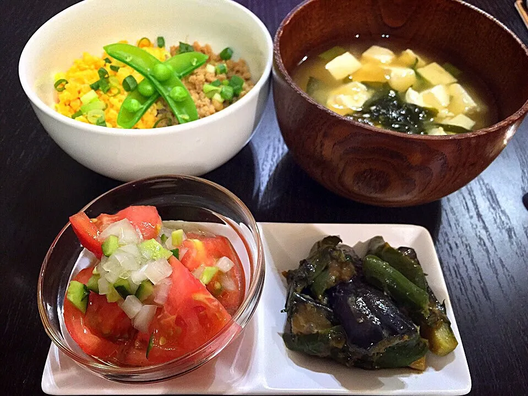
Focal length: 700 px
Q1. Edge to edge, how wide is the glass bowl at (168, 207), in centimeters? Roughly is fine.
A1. 10 centimeters.

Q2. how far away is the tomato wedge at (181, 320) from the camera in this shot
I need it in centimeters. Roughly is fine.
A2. 26 centimeters.

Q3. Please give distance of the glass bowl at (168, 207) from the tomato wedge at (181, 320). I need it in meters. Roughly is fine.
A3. 0.07 meters.

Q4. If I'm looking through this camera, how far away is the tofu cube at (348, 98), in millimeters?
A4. 337 millimeters.

